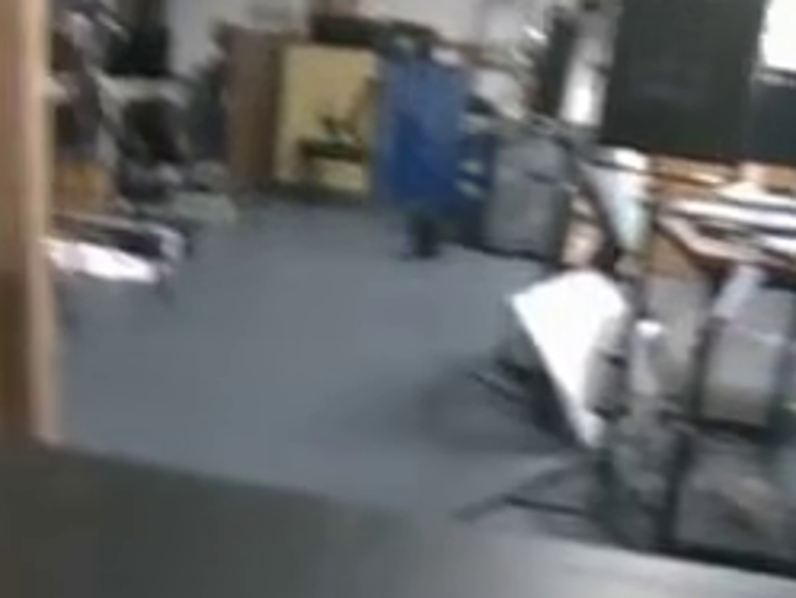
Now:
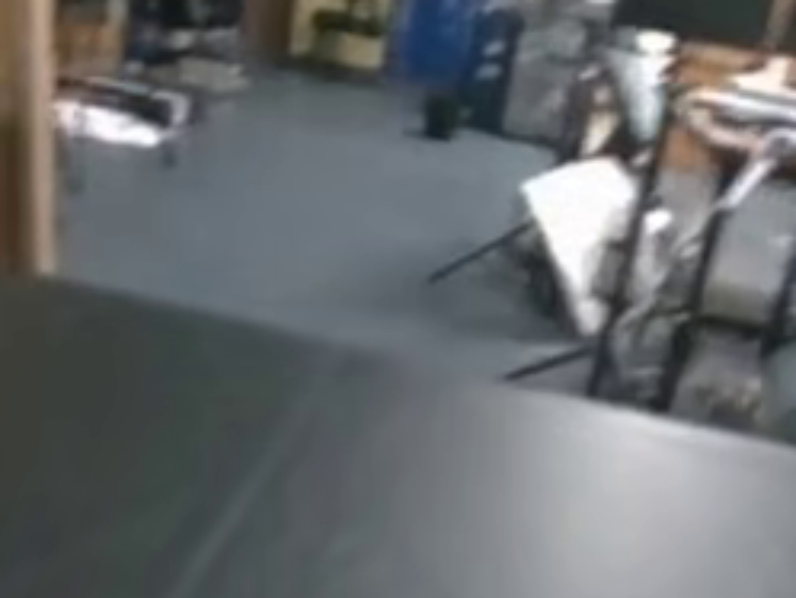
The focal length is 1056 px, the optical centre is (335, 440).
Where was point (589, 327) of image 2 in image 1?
[590, 439]
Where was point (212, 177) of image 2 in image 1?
[206, 308]
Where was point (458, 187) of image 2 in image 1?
[447, 303]
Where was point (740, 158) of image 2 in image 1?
[724, 265]
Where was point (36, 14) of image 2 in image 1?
[33, 174]
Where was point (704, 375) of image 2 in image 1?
[709, 479]
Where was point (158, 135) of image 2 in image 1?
[152, 269]
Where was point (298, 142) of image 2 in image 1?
[289, 267]
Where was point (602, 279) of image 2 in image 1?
[599, 394]
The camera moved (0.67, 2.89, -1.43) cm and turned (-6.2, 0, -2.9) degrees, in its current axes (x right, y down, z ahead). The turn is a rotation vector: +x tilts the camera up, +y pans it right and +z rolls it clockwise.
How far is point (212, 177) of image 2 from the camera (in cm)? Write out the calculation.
Same point in image 1: (206, 308)
Lens distortion: small
Without the rotation = (206, 308) rotated by (6.2, 0, 2.9) degrees = (213, 183)
Parallax in y = 183 - 177 = 6 px, too small to triangulate
Depth: about 425.8 cm
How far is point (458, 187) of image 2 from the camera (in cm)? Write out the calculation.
Same point in image 1: (447, 303)
Lens distortion: small
Without the rotation = (447, 303) rotated by (6.2, 0, 2.9) degrees = (459, 191)
Parallax in y = 191 - 187 = 4 px, too small to triangulate
Depth: about 480.9 cm
